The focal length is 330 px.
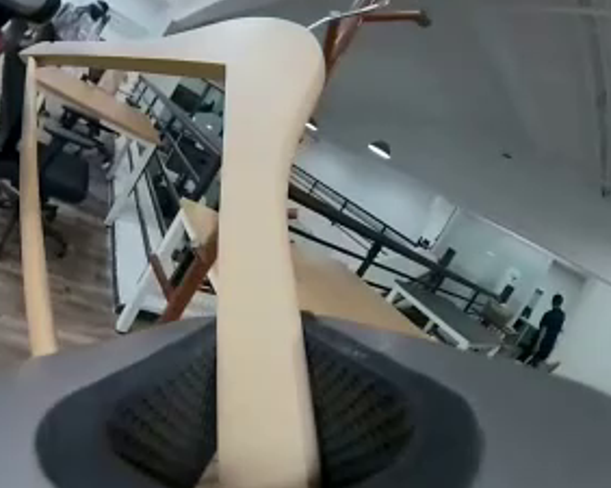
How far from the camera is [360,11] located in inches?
17.42

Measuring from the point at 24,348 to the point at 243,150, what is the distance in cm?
148.2

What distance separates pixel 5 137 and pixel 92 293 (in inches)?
35.33

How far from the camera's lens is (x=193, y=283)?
56.0cm

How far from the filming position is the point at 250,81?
0.119 metres

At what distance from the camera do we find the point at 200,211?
1.422 metres

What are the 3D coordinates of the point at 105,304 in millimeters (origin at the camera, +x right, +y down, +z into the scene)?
(-1027, 362, 1577)

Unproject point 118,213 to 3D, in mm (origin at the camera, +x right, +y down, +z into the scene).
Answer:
(-1361, -169, 2181)

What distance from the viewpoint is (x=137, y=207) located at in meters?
2.268

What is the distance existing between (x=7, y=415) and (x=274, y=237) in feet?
0.283

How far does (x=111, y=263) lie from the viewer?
189.6 cm

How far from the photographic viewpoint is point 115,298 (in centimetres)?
162.8

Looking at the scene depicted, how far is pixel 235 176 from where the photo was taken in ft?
0.361

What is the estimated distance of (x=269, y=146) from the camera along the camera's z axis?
11.2cm

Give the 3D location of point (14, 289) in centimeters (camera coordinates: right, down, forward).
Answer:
(-128.4, 28.5, 119.2)
